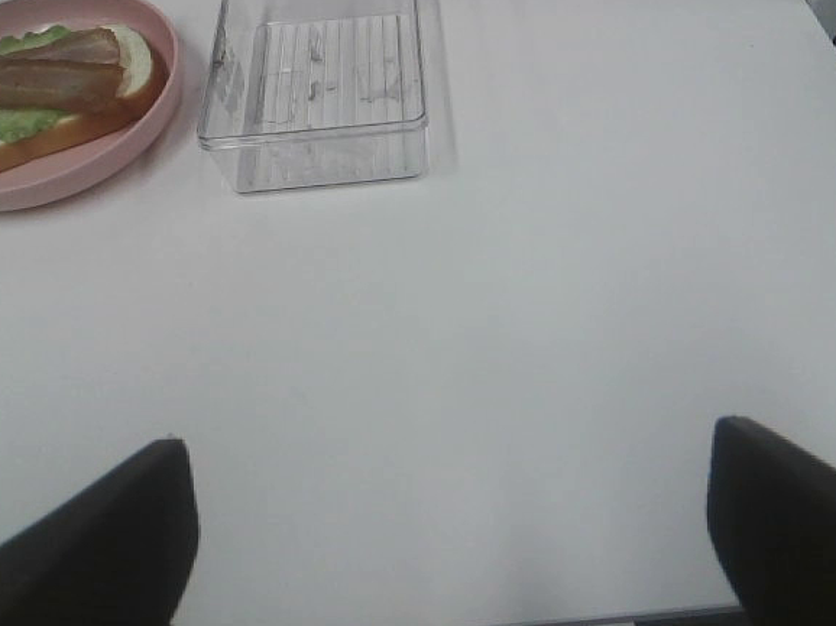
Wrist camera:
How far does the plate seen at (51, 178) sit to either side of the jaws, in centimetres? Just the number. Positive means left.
+22.3
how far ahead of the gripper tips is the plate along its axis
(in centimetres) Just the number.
32.8
